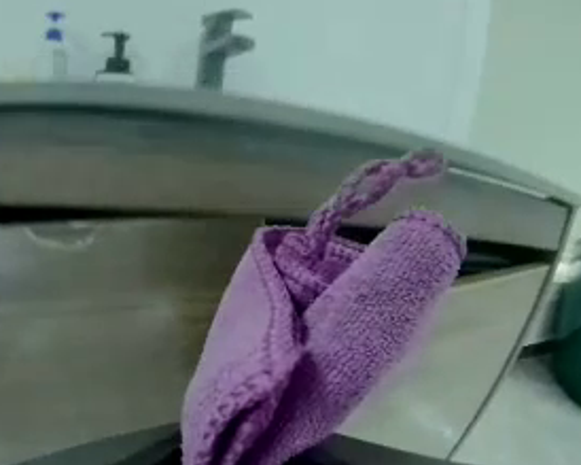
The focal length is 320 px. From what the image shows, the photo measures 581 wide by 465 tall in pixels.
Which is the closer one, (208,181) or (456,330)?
(208,181)

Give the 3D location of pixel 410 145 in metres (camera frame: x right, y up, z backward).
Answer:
(0.080, 0.058, -0.213)

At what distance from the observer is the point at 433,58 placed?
2.464 feet

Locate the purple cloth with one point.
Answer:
(302, 400)

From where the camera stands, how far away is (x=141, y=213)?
0.175 m

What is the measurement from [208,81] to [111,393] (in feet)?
1.634

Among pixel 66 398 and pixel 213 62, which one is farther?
pixel 213 62

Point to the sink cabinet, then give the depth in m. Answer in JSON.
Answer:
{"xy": [37, 336], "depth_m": 0.167}

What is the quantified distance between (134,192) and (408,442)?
416 mm

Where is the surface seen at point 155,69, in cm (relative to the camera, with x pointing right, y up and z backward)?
(-23.8, 31.4, -53.7)

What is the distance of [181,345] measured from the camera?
21.3 centimetres

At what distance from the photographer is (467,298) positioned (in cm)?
28.5

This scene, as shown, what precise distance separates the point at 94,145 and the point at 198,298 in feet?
0.387

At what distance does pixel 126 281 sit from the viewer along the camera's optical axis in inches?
7.21

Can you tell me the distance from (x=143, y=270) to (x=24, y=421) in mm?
177

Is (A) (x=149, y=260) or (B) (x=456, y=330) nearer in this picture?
(A) (x=149, y=260)

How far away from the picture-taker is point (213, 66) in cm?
50.7

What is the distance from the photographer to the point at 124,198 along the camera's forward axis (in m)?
0.165

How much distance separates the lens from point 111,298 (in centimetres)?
18.2
